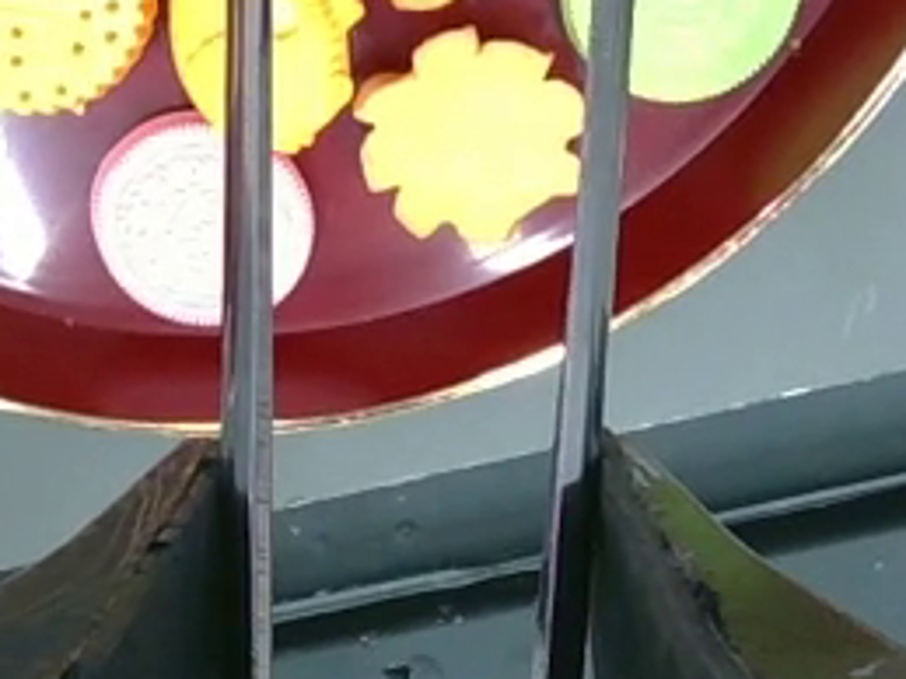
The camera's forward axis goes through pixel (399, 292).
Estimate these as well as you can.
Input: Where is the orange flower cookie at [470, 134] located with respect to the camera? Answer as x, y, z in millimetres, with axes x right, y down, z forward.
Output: (13, -30, 260)
